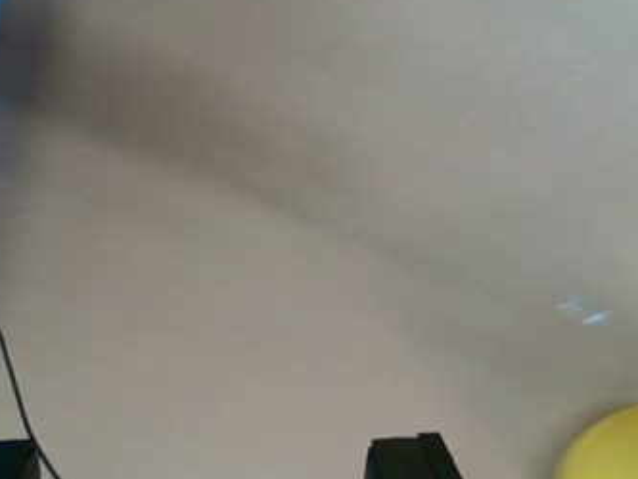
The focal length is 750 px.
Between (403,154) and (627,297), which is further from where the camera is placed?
(627,297)

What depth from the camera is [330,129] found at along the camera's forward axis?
350 millimetres

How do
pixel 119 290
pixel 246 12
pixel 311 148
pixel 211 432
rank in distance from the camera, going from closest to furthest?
pixel 246 12, pixel 311 148, pixel 119 290, pixel 211 432

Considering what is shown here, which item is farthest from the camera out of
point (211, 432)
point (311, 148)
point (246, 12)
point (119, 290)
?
point (211, 432)

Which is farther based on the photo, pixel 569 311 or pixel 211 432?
pixel 211 432

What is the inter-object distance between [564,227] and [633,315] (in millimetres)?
64

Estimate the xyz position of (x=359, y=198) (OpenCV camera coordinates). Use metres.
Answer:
(0.019, -0.020, 0.366)

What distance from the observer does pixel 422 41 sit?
33.2 cm

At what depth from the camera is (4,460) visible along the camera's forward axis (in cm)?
14.0

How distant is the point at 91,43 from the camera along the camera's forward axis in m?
0.329

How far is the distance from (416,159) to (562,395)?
16.0cm

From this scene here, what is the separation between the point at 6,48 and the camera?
329 millimetres

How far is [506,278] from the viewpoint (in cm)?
38.6

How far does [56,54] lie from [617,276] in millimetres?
294

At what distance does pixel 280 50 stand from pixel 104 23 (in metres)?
0.081

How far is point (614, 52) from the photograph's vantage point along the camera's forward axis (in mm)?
336

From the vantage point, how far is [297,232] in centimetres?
37.4

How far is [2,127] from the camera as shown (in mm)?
346

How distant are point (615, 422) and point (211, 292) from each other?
226 mm

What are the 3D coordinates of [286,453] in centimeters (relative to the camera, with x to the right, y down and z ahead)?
(-2.0, 12.3, 43.6)

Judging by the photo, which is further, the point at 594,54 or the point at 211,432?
the point at 211,432

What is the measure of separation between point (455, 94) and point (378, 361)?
0.491 ft

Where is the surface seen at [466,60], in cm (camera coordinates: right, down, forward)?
(6.6, -8.1, 33.6)
